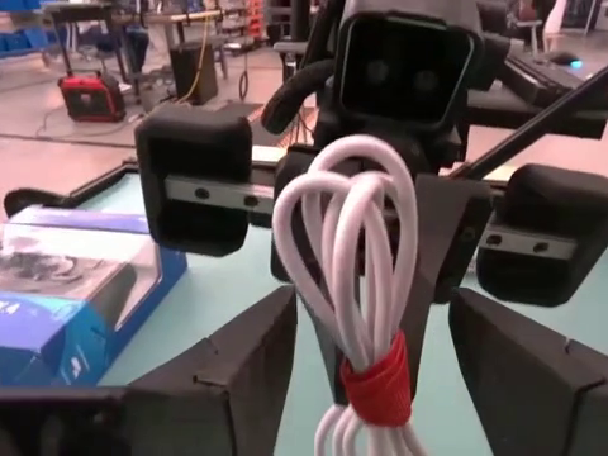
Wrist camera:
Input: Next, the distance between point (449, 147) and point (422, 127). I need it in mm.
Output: 14 mm
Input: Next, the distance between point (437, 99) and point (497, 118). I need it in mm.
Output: 760 mm
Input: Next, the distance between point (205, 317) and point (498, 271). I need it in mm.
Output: 322 mm
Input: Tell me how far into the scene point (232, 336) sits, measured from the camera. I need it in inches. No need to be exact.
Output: 3 in
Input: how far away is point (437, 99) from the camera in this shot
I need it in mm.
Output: 161 mm
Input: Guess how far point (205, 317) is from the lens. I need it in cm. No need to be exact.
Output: 43 cm
